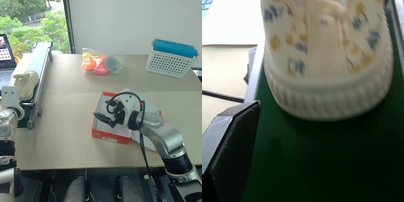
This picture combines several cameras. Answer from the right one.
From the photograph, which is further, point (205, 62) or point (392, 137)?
point (205, 62)

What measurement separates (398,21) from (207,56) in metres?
0.203

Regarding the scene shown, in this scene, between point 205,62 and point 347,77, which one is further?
point 205,62

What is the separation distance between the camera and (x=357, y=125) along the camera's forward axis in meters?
0.112

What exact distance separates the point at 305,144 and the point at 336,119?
0.061 feet

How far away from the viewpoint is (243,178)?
79mm

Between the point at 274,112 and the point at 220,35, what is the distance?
18.5 centimetres

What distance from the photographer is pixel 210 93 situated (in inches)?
8.86

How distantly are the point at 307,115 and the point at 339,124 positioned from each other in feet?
0.051

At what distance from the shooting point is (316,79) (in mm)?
106

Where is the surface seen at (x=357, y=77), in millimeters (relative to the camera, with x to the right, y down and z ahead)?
(24, -10, 105)

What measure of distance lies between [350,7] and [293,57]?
34 millimetres

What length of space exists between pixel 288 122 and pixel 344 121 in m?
0.028

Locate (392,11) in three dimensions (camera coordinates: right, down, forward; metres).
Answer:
(0.053, -0.053, 0.137)

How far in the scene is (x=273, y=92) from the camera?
0.120 metres

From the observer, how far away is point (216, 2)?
1.014ft

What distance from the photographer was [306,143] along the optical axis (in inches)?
4.45

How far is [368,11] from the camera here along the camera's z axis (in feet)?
0.339

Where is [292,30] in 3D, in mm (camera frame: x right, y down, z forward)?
(-4, -32, 106)

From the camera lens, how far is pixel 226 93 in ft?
0.746

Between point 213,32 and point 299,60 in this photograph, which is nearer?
point 299,60
